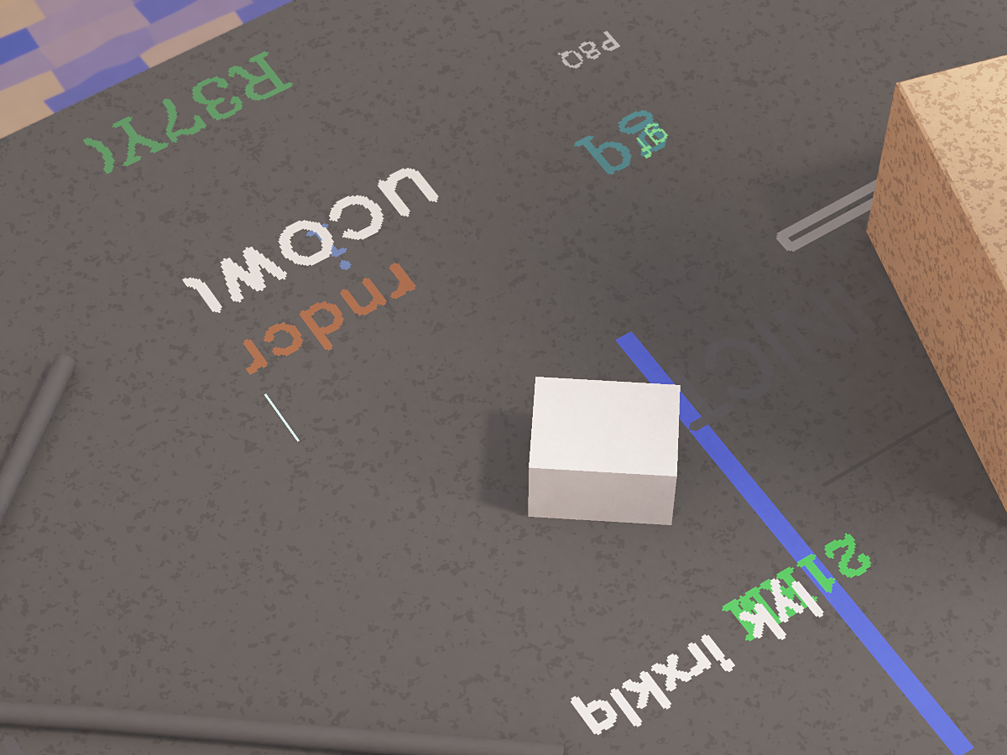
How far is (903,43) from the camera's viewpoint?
76.5 centimetres

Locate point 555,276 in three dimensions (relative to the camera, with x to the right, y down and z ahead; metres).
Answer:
(0.015, -0.029, 0.716)

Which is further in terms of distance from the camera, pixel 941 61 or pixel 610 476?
pixel 941 61

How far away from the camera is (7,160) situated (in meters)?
0.740

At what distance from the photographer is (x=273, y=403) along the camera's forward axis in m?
0.692

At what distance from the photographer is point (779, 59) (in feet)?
2.497

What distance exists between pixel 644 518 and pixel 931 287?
0.334 ft

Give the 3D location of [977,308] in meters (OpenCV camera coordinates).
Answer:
(0.124, -0.018, 0.654)

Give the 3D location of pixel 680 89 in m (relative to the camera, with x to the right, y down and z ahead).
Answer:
(0.054, -0.087, 0.755)

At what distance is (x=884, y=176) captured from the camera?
69.7cm

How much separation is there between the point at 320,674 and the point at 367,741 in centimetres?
2.6

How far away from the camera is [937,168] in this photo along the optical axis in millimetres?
655

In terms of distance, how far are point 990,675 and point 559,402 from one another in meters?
0.132

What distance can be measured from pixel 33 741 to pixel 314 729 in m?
0.072

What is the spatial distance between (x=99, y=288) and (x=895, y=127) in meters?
0.228

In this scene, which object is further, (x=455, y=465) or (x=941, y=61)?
(x=941, y=61)

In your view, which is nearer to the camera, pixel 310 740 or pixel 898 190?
pixel 310 740

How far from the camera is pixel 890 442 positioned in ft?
2.248

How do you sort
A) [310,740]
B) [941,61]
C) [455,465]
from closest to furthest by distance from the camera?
[310,740] → [455,465] → [941,61]

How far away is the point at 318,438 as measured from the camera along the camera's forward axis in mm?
686

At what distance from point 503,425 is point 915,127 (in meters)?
0.137

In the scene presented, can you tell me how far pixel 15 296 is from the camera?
0.712 meters

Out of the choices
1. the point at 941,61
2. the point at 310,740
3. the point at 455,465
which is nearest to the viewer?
the point at 310,740
